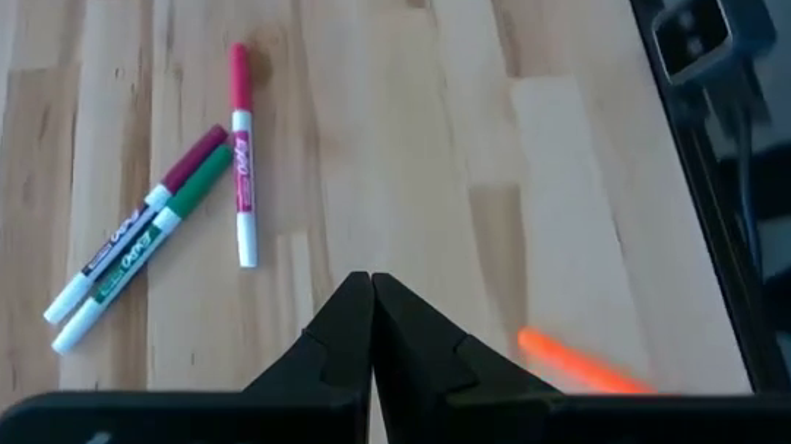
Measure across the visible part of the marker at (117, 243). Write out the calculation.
Actual span ≈ 13.6 cm
Opposite edges: (49, 320), (221, 127)
Span in the image = sqrt((221 - 49)^2 + (320 - 127)^2) = 259 px
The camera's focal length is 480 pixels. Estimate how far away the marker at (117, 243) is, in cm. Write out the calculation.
Depth = focal length * actual span / span in the image = 480 * 13.6 / 259 = 25.2 cm
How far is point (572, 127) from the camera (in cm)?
28.7
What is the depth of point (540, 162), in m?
0.28
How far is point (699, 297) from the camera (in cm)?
26.0
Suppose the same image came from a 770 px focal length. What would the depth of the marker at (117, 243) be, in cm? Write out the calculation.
Depth = focal length * actual span / span in the image = 770 * 13.6 / 259 = 40.4 cm
